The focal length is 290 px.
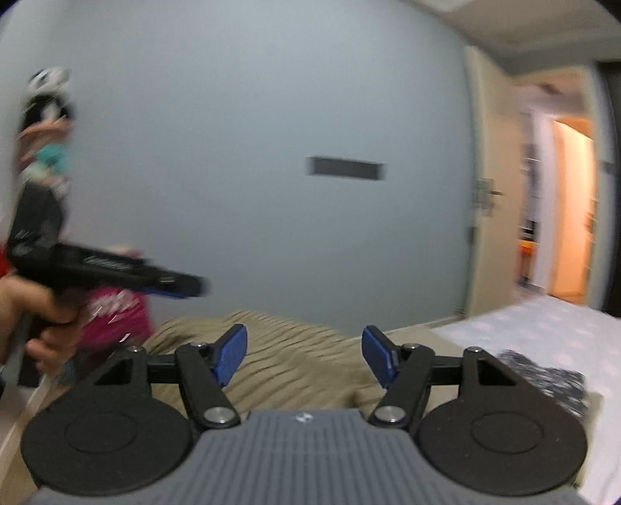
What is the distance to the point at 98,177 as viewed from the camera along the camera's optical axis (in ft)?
3.279

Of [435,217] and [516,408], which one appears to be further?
[435,217]

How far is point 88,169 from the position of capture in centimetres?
97.2

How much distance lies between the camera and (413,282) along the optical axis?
1.683 meters

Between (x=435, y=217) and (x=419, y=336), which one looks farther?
(x=435, y=217)

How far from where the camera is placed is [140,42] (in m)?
0.895

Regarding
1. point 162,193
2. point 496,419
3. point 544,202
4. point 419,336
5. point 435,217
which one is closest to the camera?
point 496,419

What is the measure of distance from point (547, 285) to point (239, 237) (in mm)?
3490

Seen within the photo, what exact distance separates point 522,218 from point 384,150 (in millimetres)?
1487

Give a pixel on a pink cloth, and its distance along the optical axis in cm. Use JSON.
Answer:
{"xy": [113, 315], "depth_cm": 95.7}

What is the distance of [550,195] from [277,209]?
3.303 meters

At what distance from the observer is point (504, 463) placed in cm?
3.7

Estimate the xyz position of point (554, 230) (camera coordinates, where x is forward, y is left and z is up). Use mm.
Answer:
(2483, -2920, 425)

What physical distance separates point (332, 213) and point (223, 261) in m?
0.573

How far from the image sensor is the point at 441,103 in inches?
58.80

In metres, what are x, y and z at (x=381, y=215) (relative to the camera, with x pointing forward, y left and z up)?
(1.511, -0.399, 0.274)

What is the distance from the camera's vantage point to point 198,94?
107.1 centimetres

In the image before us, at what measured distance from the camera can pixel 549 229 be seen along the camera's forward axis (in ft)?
8.346
